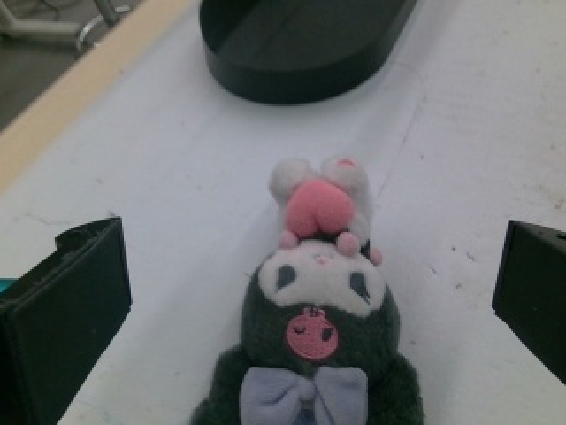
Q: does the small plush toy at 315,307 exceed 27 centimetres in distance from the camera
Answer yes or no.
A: No.
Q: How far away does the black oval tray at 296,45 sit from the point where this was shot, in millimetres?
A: It's roughly 313 millimetres from the lens.
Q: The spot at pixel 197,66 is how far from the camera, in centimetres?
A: Around 31.6 centimetres.
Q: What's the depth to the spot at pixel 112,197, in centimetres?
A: It's 25.4 centimetres away.
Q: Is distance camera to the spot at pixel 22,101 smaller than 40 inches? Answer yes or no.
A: No.
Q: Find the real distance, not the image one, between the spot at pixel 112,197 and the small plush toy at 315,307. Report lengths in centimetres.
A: Approximately 17.3 centimetres.
